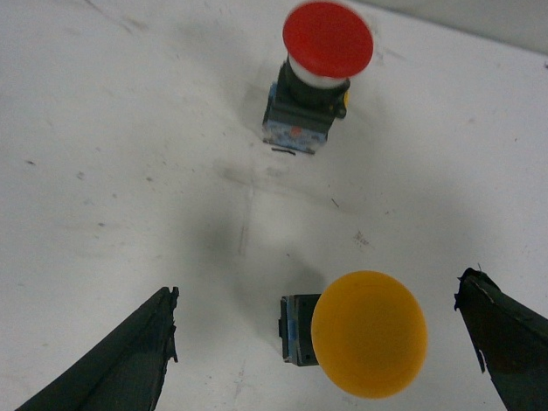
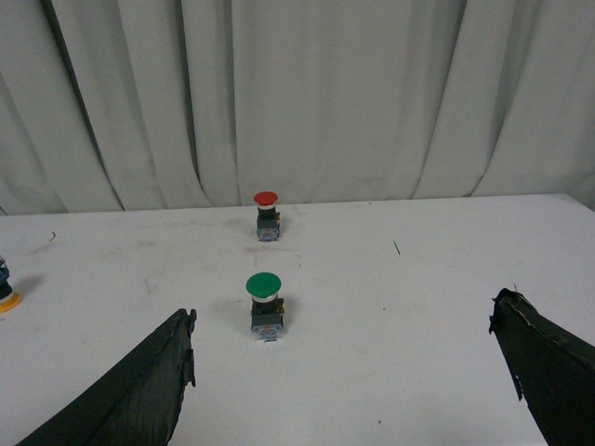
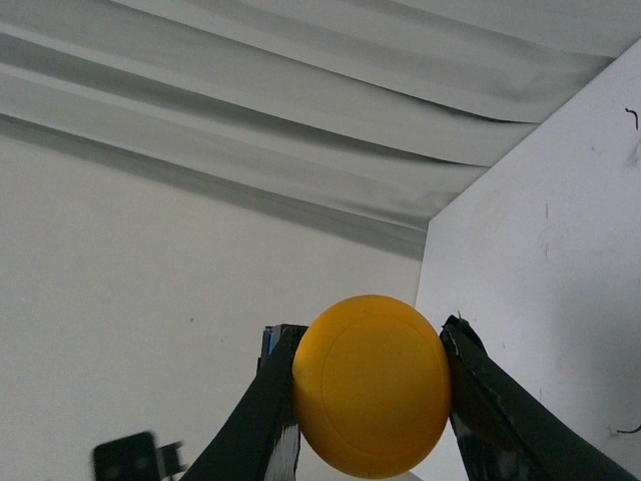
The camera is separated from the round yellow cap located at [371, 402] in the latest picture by 81 millimetres.
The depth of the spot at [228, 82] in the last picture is 526 millimetres.
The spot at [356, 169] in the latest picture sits 689 millimetres from the camera.
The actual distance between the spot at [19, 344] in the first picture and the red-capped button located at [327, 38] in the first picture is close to 192 millimetres.
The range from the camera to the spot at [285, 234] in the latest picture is 830 millimetres.
